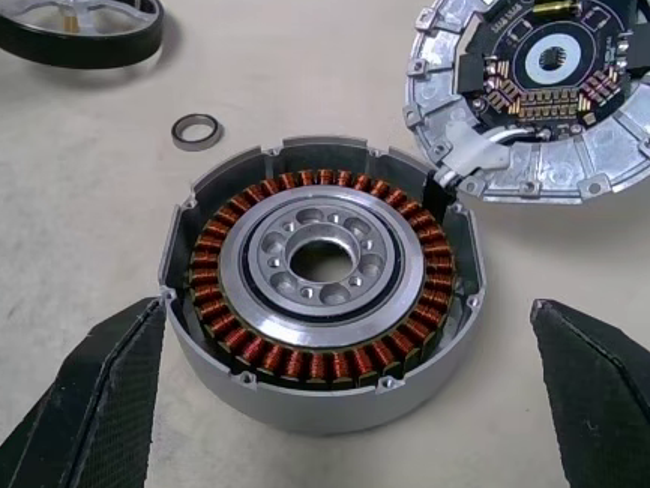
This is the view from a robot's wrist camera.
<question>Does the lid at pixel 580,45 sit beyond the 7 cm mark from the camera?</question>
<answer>Yes</answer>
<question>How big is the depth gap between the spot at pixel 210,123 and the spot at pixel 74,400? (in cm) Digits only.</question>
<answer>16.6</answer>
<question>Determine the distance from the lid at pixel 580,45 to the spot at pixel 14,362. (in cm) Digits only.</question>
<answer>18.2</answer>
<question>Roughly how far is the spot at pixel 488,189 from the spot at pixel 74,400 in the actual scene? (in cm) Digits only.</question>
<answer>13.2</answer>
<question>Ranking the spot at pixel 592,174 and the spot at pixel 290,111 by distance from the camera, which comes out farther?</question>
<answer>spot at pixel 290,111</answer>
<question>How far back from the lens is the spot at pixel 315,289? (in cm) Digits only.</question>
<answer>15.8</answer>
